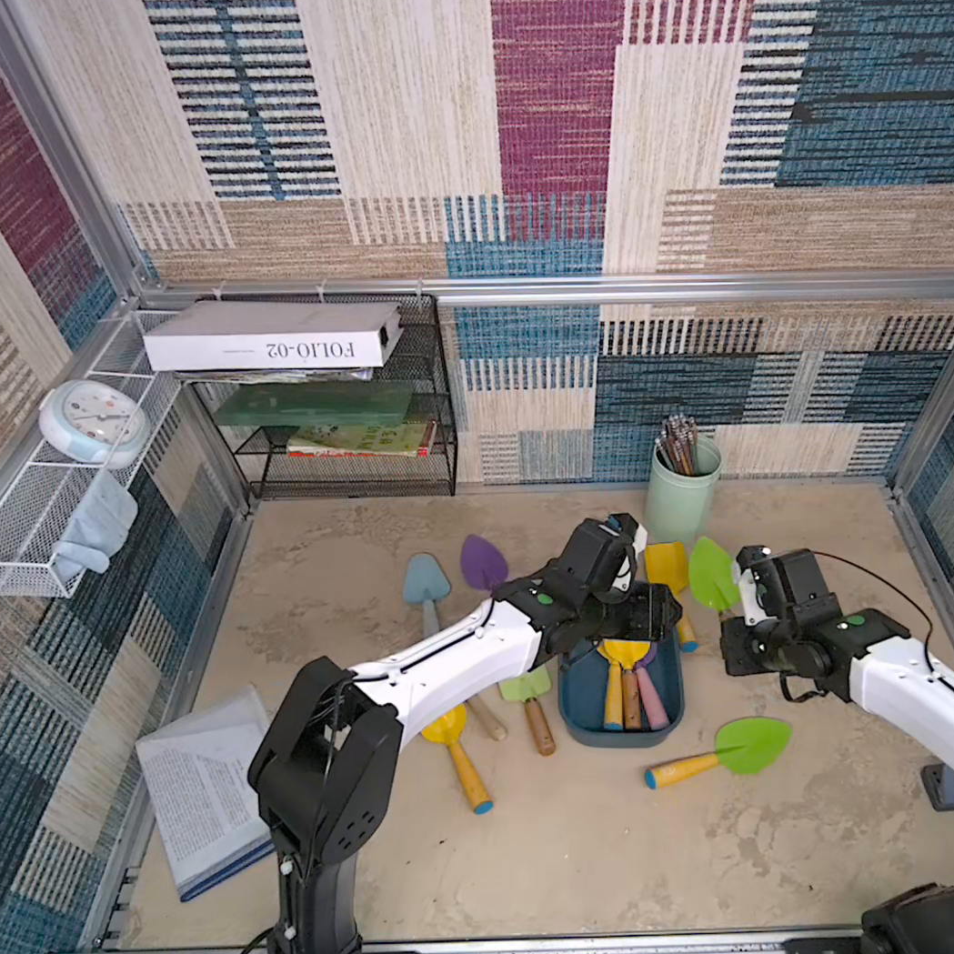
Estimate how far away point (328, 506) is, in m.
1.219
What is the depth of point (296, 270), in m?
0.942
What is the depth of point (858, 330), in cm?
104.5
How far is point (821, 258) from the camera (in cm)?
95.2
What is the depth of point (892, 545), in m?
1.150
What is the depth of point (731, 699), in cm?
97.1
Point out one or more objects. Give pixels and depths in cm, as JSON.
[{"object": "colourful book on shelf", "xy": [393, 439], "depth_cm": 102.6}, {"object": "white folio box", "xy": [355, 336], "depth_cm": 80.0}, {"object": "colored pencils bundle", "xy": [677, 439], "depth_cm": 105.2}, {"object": "mint green pencil cup", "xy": [680, 507], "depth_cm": 109.1}, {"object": "black wire shelf rack", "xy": [388, 432], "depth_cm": 103.8}, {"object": "green book on shelf", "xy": [246, 406], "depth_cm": 100.7}]
